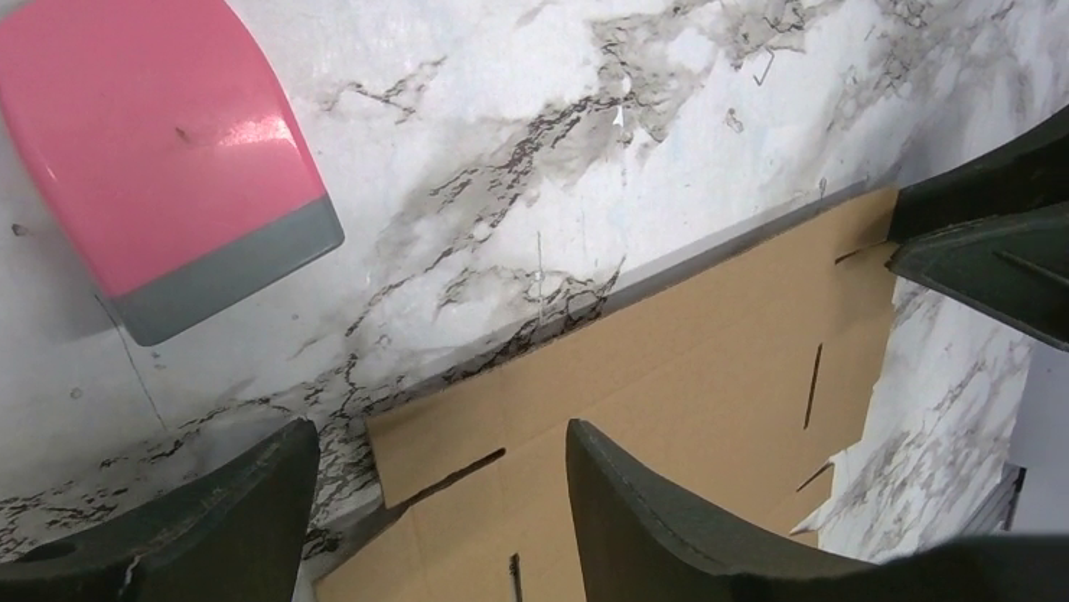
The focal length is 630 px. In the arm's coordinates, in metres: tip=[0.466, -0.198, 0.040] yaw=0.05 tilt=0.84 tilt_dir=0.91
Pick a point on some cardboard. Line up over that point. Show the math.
Cardboard: at (724, 374)
Where the gripper would land: (399, 411)
Offset right in the picture ≈ 0.148 m
Offset up in the picture ≈ -0.016 m (as if seen from straight overhead; perspective puts the point's pixel above the landing spot)
Picture right, in the arm's axes = (cos(yaw), sin(yaw)) = (cos(0.05), sin(0.05)) = (0.999, 0.050)
Picture up, in the arm's axes = (-sin(yaw), cos(yaw)) = (-0.050, 0.999)
Move = offset right · picture right + offset up · picture up = 0.148 · (0.999, 0.050) + (-0.016) · (-0.050, 0.999) = (0.149, -0.009) m
Target = tip + move = (0.466, -0.198) + (0.149, -0.009) = (0.615, -0.207) m
Distance to move = √(0.149² + (-0.009)²) = 0.149 m
Lined up already (within 0.02 m)? 0.149 ≥ 0.02, so no
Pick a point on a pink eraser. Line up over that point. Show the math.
Pink eraser: at (150, 121)
Where the gripper would land: (399, 411)
Offset right in the picture ≈ -0.056 m
Offset up in the picture ≈ 0.068 m
Picture right, in the arm's axes = (cos(yaw), sin(yaw)) = (cos(0.05), sin(0.05)) = (0.999, 0.050)
Picture up, in the arm's axes = (-sin(yaw), cos(yaw)) = (-0.050, 0.999)
Move = offset right · picture right + offset up · picture up = -0.056 · (0.999, 0.050) + 0.068 · (-0.050, 0.999) = (-0.059, 0.065) m
Target = tip + move = (0.466, -0.198) + (-0.059, 0.065) = (0.407, -0.133) m
Distance to move = √((-0.059)² + 0.065²) = 0.088 m
Lined up already (within 0.02 m)? 0.088 ≥ 0.02, so no
